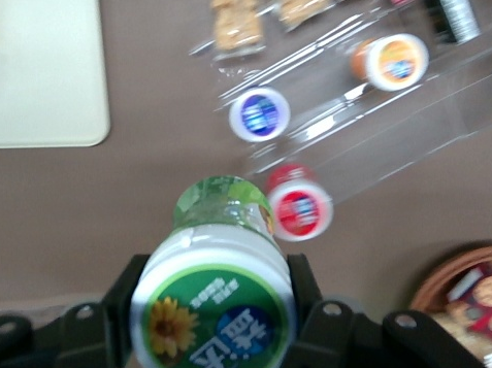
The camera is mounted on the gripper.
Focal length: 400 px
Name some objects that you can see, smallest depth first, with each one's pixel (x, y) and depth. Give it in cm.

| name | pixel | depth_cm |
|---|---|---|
| orange white gum bottle | [302, 209] | 36.3 |
| orange white gum bottle | [397, 62] | 39.5 |

